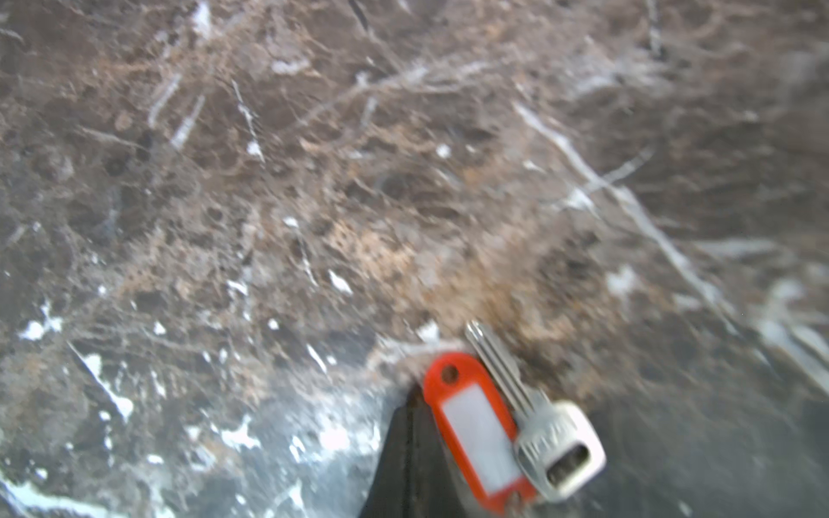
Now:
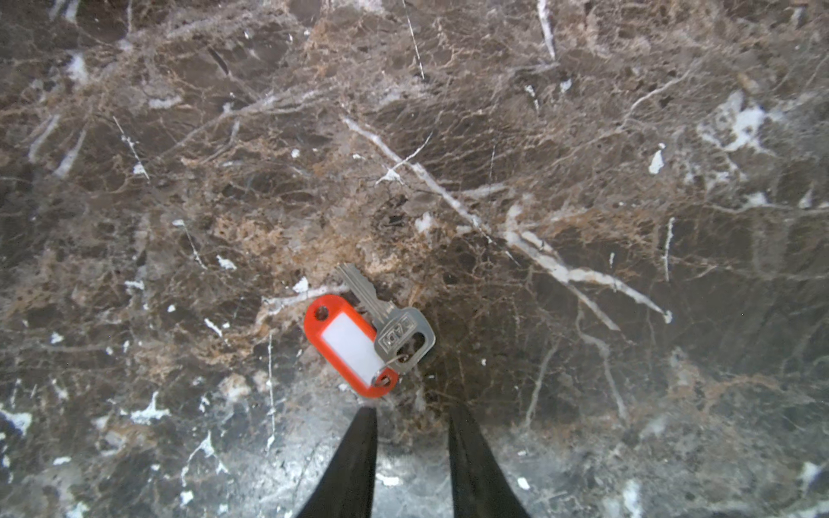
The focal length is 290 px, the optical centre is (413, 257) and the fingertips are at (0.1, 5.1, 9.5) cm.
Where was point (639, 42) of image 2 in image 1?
out of view
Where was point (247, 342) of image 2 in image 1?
[354, 388]
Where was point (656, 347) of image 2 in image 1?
out of view
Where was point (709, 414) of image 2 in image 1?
out of view
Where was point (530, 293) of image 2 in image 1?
[791, 428]
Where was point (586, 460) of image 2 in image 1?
out of view
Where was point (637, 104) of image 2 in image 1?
out of view
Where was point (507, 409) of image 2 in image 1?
out of view
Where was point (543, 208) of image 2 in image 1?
out of view
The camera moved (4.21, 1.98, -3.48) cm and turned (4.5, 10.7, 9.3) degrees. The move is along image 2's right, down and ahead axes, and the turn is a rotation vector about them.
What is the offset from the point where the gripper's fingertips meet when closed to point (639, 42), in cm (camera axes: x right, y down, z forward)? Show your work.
Match in image 1: out of view, so can't triangulate
Depth by eye ≈ 14.2 cm
Right of the camera ≈ 11.1 cm
Down from the camera ≈ -9.8 cm
From the fingertips = (right, down, depth) - fingertips = (11.1, -9.8, 14.2) - (0.1, 5.1, 9.5) = (11.0, -14.9, 4.7) cm
Between the fingers? no
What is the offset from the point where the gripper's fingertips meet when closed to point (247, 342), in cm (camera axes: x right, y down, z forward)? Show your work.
Match in image 1: (354, 388)
Lens distortion: small
Corrected for the turn = (354, 388) rotated by (-4.5, -10.7, -9.3) degrees = (318, 438)
Shift in y = 438 - 342 = 96 px
Pixels from centre = 438 - 257 = 181 px
Depth = (focal length · move down - pixels from centre · move ahead) / shift = (290 · 1.98 - 181 · (-3.48)) / 96 = (574.2 - (-629.88)) / 96 = 1204.08 / 96 = 12.5 cm
Right of the camera ≈ -7.2 cm
Down from the camera ≈ 3.4 cm
From the fingertips = (right, down, depth) - fingertips = (-7.2, 3.4, 12.5) - (0.1, 5.1, 9.5) = (-7.3, -1.7, 3.0) cm
Between the fingers? no
